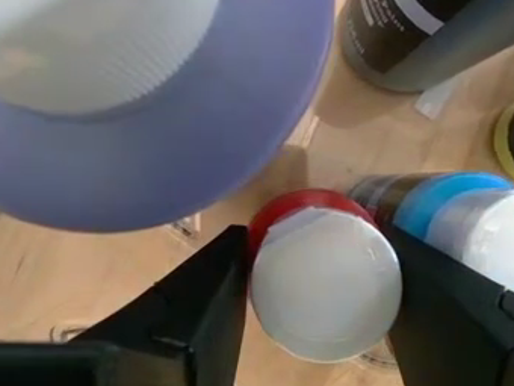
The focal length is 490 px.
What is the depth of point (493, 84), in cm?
18.7
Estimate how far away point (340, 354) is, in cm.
8.4
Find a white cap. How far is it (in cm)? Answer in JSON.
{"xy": [327, 279], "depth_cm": 8.3}
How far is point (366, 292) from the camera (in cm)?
8.3
